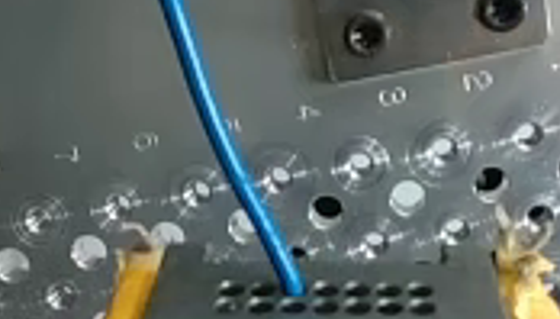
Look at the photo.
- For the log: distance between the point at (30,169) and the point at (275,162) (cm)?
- Roughly 6.0 centimeters.
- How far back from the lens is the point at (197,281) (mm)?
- Roughly 119 millimeters.
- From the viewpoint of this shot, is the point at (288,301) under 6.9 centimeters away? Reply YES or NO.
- NO.
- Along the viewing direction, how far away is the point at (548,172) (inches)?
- Roughly 9.5 inches.
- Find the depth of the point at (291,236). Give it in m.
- Roughly 0.242 meters.
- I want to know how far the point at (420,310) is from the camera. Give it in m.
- Roughly 0.111 meters.
